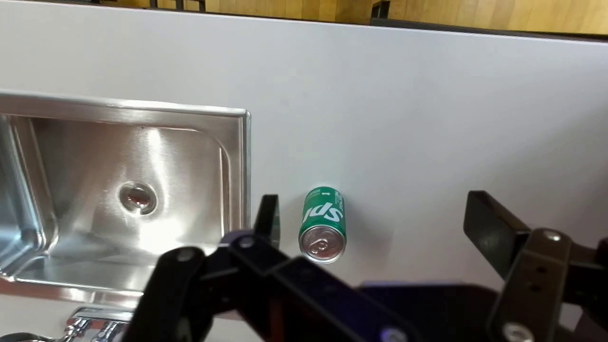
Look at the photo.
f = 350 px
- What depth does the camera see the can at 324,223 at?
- The depth is 42.2 cm.
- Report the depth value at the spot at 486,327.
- The camera is 7.4 cm from the spot at 486,327.
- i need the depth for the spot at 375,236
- It's about 51.8 cm away.
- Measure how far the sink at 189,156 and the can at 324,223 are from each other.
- Straight line: 24.7 cm.
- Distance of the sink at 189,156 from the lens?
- Looks like 53.6 cm.
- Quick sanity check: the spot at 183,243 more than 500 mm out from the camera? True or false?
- True
